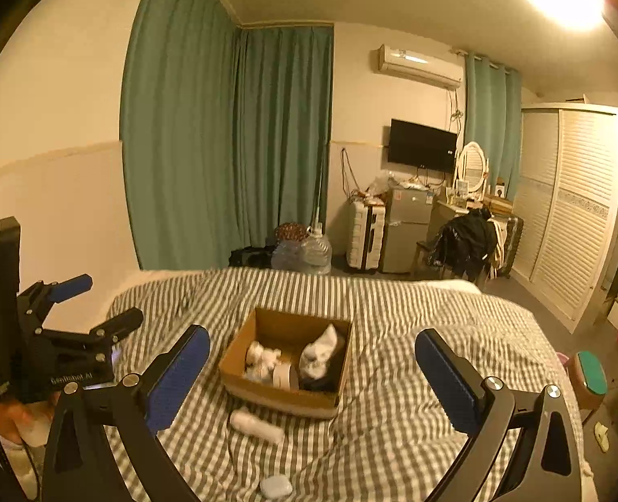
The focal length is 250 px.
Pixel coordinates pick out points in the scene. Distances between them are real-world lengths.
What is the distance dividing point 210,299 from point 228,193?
6.250 ft

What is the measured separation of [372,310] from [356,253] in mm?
1550

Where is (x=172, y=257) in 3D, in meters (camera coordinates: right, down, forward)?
(-0.798, 0.037, 1.308)

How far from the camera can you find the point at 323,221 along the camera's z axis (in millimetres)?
2536

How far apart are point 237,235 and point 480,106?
9.940ft

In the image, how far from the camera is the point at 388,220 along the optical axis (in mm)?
2097

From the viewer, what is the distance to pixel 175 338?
1.450 ft

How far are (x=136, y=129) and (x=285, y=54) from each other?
1.891m

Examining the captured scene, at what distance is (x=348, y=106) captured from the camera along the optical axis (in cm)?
211.4

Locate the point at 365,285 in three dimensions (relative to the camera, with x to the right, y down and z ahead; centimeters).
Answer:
(17.6, 10.8, 76.0)

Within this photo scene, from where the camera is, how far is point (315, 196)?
2.512 m

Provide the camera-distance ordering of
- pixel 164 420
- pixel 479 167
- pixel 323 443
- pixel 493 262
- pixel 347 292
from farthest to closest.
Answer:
pixel 479 167 > pixel 493 262 > pixel 347 292 > pixel 323 443 > pixel 164 420

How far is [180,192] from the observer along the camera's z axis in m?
1.347

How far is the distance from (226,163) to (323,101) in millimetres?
1112

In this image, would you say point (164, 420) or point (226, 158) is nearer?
point (164, 420)

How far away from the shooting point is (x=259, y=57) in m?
1.933

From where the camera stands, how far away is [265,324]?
552 millimetres

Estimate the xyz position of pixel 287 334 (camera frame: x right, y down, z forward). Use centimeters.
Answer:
(-5.1, 19.1, 55.1)

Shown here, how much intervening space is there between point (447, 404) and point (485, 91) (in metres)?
3.138

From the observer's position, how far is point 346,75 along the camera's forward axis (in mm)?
1992

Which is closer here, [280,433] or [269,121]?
[280,433]

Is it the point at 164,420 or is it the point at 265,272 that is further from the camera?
the point at 265,272

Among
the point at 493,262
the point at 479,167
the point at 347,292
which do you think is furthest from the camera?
the point at 479,167
